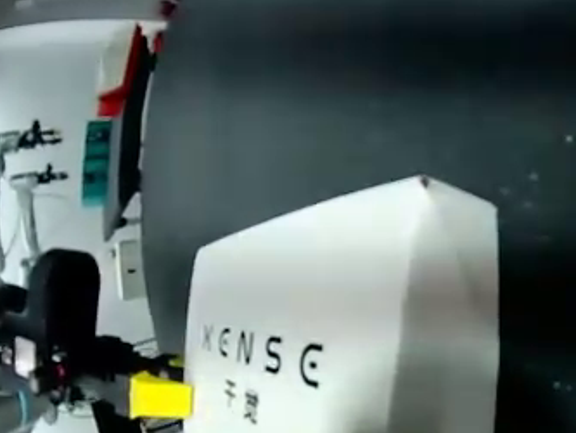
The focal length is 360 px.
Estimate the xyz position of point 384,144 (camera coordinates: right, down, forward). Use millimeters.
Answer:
(43, -35, 163)

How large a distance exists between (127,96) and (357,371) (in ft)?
4.54

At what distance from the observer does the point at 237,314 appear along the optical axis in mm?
172

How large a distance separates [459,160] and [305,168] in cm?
10.3

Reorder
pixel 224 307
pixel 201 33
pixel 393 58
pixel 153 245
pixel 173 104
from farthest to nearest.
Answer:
pixel 153 245
pixel 173 104
pixel 201 33
pixel 224 307
pixel 393 58

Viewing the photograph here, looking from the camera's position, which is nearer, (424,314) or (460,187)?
(424,314)

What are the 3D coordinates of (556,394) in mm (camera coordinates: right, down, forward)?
(90, 56, 86)

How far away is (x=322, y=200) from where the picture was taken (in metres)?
0.20

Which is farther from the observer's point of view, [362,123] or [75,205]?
[75,205]

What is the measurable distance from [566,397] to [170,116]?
569 mm

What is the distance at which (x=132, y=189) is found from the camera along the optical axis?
48.96 inches

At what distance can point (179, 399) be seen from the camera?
20.4 centimetres

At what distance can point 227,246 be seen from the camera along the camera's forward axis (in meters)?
0.20

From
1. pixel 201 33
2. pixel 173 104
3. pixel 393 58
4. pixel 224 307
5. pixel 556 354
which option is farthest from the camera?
pixel 173 104

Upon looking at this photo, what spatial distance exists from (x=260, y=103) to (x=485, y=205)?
20.1 cm

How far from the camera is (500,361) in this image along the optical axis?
0.11 metres

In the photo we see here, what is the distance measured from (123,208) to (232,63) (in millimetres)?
1074

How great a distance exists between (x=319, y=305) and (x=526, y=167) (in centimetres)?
8.7

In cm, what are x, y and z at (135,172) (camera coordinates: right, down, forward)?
(-56.7, -19.2, 126.8)

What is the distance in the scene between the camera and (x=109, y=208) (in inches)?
60.66

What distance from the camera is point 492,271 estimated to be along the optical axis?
4.32 inches

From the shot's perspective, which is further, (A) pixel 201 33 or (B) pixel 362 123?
(A) pixel 201 33

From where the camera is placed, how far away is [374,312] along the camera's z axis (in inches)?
3.74
